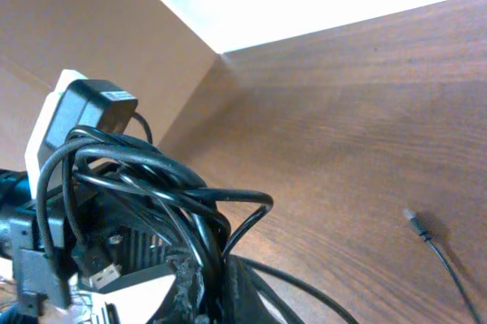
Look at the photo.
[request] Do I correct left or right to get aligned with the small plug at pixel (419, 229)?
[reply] Right.
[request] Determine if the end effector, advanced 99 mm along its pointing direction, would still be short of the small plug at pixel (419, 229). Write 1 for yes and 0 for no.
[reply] 1
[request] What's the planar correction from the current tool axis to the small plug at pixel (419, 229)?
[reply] Right: 195 mm, down: 108 mm.
